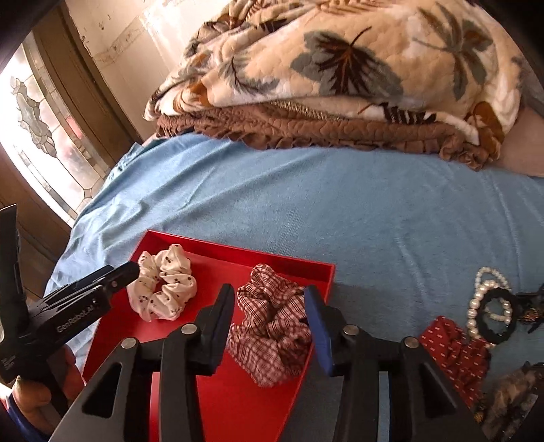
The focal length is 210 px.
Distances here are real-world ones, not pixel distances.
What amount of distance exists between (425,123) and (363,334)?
306mm

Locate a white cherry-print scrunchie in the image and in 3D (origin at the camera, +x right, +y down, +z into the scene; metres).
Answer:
[165, 284], at (-0.107, 0.051, 0.194)

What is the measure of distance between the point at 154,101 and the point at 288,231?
0.595 meters

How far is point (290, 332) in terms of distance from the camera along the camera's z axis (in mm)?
134

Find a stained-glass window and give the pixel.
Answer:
[41,136]

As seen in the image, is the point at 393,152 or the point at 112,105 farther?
the point at 112,105

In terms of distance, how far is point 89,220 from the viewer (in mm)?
417

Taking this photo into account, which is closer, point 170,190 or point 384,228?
point 384,228

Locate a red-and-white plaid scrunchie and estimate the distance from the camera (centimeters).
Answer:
(272, 326), 14.0 centimeters

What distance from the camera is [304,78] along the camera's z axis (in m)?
0.216

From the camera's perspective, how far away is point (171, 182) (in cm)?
34.7

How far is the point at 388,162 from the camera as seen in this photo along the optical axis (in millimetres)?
250

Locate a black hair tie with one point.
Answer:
[498, 316]

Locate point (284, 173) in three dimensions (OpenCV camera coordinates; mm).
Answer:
(23, -87, 287)

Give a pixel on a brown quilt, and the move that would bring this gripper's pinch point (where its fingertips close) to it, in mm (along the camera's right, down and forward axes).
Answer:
(306, 133), offset (58, -195, 165)

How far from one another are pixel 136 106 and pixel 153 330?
108.5 centimetres

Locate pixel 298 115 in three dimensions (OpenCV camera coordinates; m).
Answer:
(0.047, -0.186, 0.286)

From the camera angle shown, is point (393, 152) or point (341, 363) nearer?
point (341, 363)

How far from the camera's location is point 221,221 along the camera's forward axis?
0.262 metres

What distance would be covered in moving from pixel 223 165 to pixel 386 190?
26.5 cm

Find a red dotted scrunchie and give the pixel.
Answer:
(456,354)

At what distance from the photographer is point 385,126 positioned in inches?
9.32

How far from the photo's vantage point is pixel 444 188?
0.195 m
